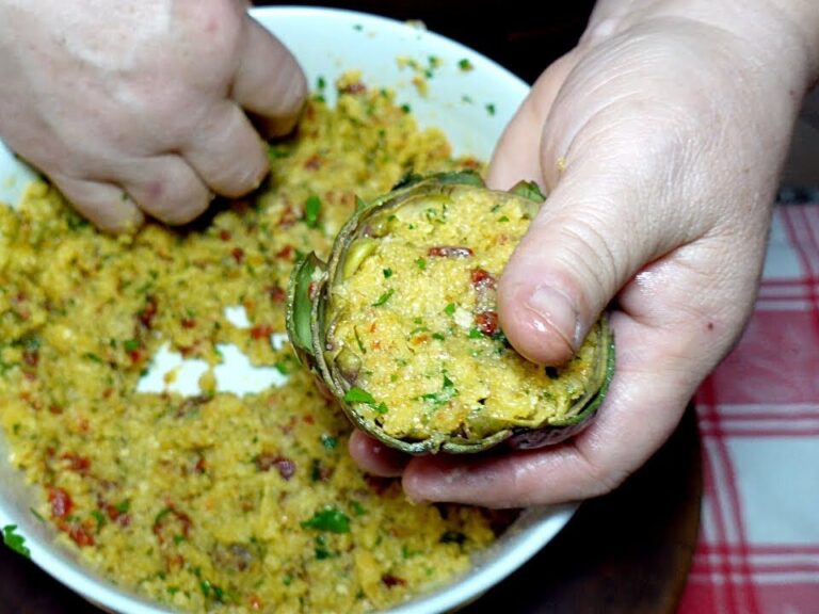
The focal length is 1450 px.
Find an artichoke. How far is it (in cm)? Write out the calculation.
Pixel: (437, 325)
Opposite edges: (338, 233), (558, 440)
Size in the image = √((558 - 338)² + (440 - 233)²) = 302 px
Real size ≈ 8.9 cm
Depth = focal length · real size / size in the image = 1450 · 8.9 / 302 = 42.7 cm
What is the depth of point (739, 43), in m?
0.450
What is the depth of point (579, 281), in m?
0.397
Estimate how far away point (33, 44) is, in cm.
48.5
